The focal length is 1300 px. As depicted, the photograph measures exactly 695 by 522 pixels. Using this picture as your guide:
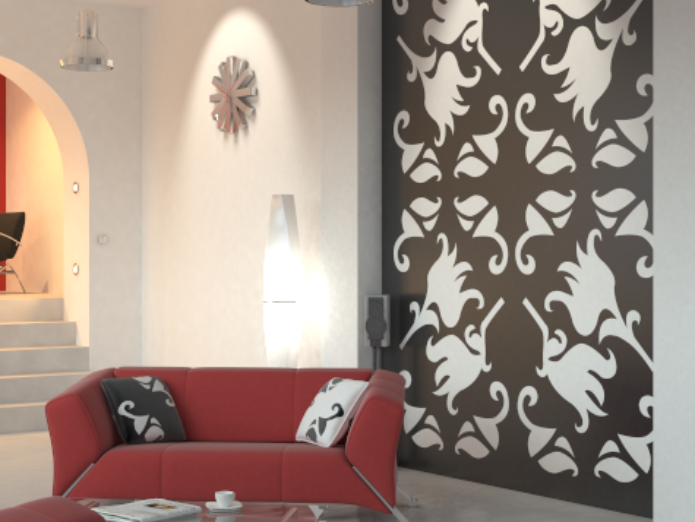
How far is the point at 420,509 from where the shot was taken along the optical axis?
697 centimetres

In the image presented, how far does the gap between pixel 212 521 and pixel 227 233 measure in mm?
5021

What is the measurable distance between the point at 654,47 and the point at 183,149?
5.00 m

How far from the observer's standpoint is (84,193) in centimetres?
1092

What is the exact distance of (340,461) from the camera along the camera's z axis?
6.33m

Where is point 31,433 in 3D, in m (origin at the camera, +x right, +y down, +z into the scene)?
(-2.43, 1.32, 9.89)

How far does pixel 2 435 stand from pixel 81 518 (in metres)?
6.62

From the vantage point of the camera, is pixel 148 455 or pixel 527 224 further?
pixel 527 224

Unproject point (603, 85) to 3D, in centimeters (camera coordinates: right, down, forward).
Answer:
(137, -94, 701)

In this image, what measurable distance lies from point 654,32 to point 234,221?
4296 mm

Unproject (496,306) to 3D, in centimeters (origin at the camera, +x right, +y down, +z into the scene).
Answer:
(88, 27, 767)

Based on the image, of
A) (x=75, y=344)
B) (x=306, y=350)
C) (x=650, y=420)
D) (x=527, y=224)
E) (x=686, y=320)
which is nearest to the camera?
(x=686, y=320)

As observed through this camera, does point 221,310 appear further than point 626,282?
Yes

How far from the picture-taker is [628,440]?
271 inches

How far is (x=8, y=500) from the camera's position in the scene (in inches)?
282

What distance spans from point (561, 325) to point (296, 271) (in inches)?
83.8

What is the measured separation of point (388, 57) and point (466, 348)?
200cm

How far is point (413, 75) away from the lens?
8265mm

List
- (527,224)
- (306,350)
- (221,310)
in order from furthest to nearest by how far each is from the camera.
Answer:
(221,310), (306,350), (527,224)

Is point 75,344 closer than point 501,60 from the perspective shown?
No

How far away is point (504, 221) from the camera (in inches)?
300

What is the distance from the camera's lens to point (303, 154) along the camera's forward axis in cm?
923

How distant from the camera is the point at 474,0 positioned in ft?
25.6
